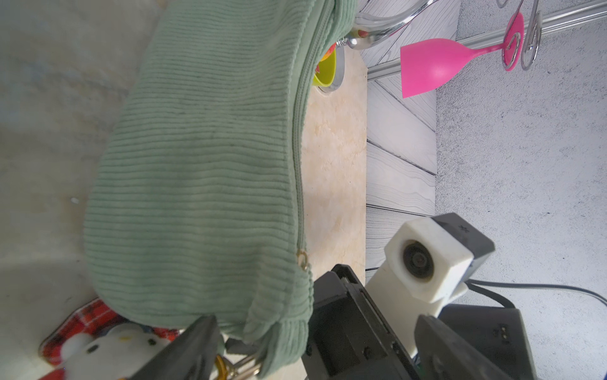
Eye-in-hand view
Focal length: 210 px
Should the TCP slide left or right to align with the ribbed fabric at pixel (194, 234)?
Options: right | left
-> left
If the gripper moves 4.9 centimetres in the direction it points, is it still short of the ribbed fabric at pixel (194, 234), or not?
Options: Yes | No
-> No
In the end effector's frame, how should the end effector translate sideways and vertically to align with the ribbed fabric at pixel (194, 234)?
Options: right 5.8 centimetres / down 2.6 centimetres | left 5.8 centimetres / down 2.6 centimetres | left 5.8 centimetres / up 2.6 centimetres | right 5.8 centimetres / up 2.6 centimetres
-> left 5.8 centimetres / up 2.6 centimetres
